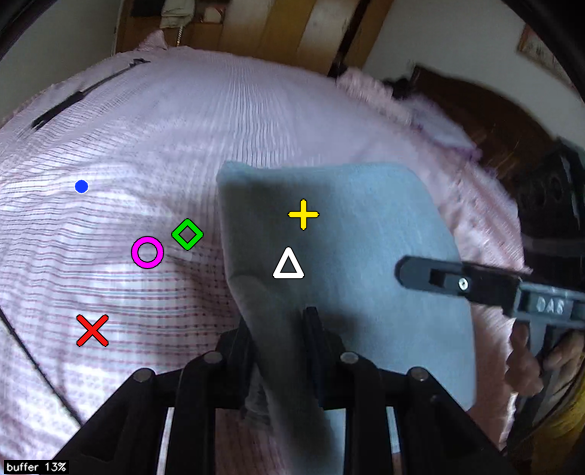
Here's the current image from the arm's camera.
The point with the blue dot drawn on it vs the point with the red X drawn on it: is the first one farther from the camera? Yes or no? Yes
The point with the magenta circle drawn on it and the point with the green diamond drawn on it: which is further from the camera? That would be the point with the green diamond drawn on it.
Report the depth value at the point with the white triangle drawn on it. Depth: 0.155 m.
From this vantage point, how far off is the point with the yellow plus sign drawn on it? Looks like 0.172 m.
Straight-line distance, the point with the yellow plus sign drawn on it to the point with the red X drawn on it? Looks like 0.172 m.
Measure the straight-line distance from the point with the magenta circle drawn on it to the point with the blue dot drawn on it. My estimate is 0.120 m.
